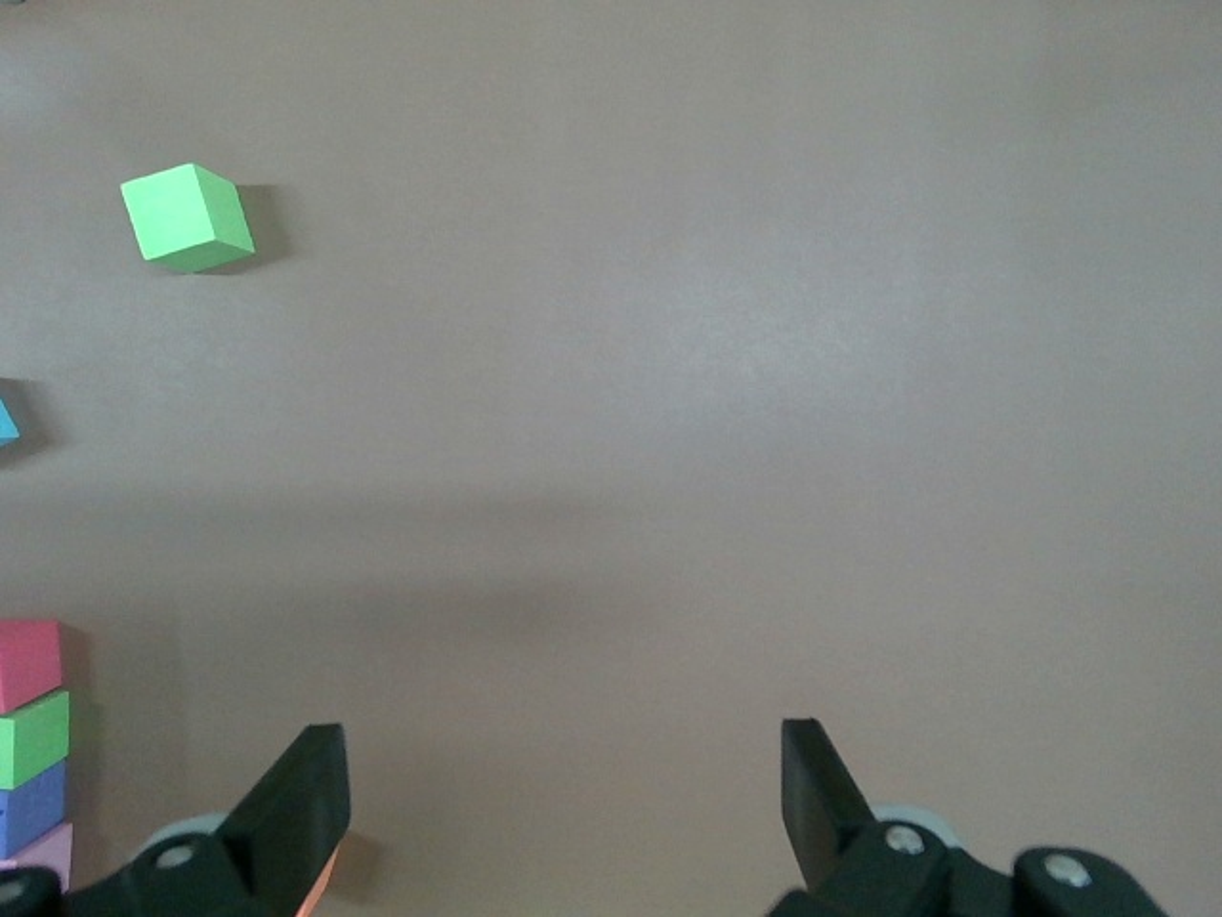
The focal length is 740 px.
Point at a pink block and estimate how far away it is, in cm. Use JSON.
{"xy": [31, 669], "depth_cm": 62.4}
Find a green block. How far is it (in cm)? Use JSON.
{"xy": [188, 220], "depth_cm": 56.3}
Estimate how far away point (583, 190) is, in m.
0.611
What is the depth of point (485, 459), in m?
0.632
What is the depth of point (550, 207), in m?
0.613
